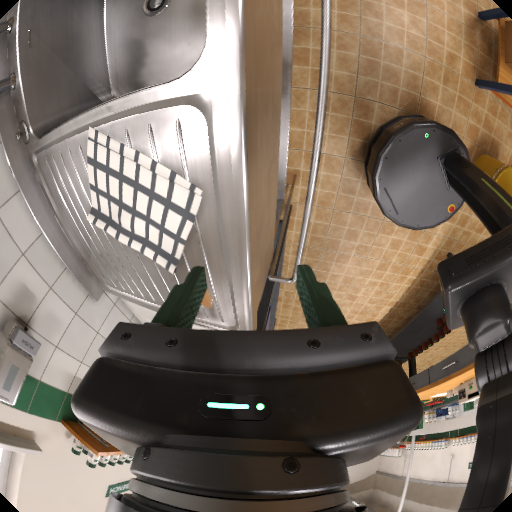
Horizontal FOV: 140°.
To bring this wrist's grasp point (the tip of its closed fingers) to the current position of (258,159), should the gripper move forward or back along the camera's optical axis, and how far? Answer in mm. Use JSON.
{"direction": "forward", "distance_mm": 124}

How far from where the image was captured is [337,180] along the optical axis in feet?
3.455

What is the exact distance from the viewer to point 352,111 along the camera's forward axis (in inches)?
30.24

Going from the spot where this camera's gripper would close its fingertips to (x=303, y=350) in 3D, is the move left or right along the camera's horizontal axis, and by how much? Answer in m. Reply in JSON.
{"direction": "right", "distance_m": 0.020}

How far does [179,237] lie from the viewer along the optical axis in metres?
0.332

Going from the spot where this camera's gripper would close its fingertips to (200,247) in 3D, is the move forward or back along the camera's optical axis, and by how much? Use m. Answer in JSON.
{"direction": "forward", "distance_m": 0.178}

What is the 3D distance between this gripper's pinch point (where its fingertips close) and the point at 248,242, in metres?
0.143

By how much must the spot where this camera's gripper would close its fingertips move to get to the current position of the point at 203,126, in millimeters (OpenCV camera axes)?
(-55, -161, 36)

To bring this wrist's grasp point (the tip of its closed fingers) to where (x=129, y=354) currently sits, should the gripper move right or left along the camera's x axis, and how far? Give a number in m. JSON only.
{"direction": "left", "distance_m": 0.041}

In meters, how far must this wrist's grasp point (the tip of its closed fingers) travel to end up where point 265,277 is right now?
0.469

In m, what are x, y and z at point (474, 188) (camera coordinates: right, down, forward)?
(0.724, -0.224, 0.396)

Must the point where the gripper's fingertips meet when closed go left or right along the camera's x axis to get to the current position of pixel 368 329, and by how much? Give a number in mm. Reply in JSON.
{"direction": "right", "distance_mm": 47}

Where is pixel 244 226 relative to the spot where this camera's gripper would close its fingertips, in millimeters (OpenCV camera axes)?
(-11, -56, 117)

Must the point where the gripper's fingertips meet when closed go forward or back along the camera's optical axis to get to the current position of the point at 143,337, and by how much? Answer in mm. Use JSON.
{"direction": "back", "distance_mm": 95}

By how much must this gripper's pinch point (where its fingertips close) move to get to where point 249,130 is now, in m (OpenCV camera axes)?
(-0.003, -0.152, 0.037)

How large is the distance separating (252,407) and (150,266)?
461mm

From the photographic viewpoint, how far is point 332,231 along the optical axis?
1.301 m

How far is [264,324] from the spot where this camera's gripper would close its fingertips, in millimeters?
593

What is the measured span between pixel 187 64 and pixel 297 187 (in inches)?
36.12

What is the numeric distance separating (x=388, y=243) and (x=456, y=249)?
0.619 metres
